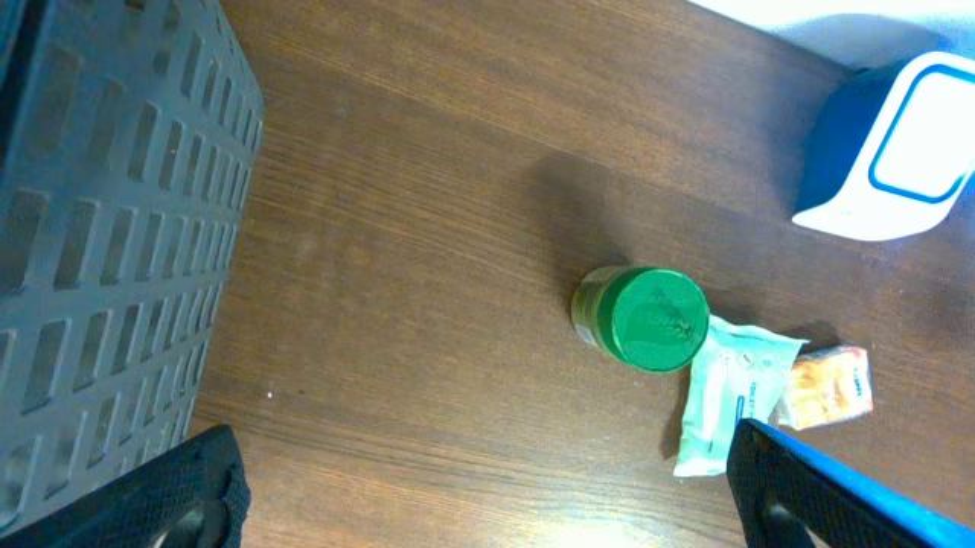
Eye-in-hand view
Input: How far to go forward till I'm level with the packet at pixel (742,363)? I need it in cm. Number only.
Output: 24.2
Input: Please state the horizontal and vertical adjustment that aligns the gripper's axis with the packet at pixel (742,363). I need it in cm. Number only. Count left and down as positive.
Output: (-19.6, 15.6)
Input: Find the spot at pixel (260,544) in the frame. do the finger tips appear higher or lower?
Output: higher
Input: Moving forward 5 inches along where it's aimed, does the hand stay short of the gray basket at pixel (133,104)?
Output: no
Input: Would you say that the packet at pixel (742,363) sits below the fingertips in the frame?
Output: no
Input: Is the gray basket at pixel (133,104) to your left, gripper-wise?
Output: yes
